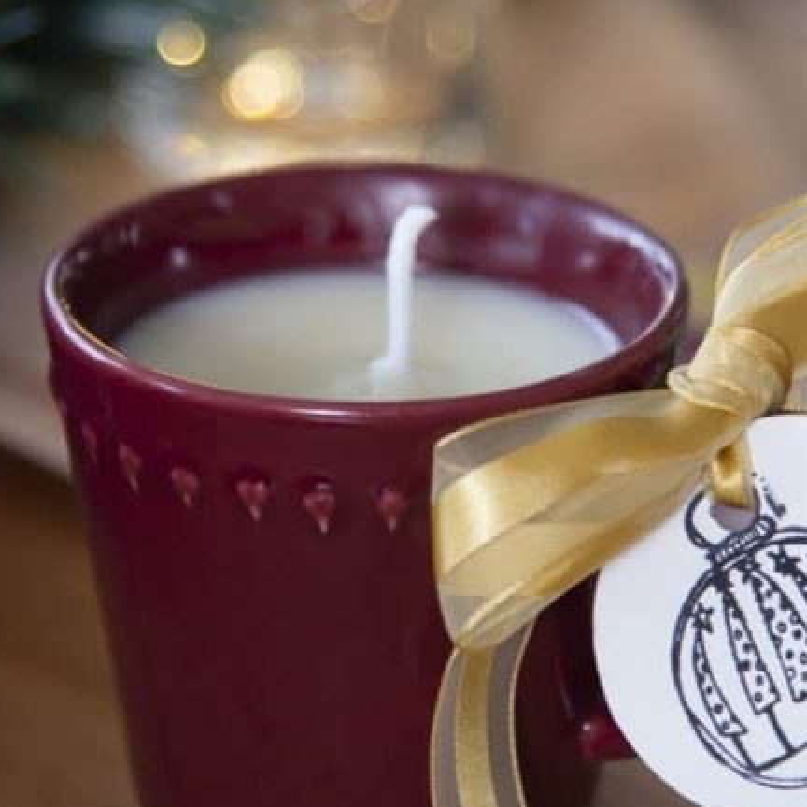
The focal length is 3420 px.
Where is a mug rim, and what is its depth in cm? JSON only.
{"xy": [368, 406], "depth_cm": 40.9}
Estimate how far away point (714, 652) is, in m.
0.411
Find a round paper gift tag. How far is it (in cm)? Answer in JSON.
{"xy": [796, 632], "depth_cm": 41.0}
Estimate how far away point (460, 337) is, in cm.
46.0
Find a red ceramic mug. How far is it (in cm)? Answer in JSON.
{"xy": [320, 533], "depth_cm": 41.4}
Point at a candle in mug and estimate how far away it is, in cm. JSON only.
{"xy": [367, 333], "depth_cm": 46.3}
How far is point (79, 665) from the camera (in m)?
0.507
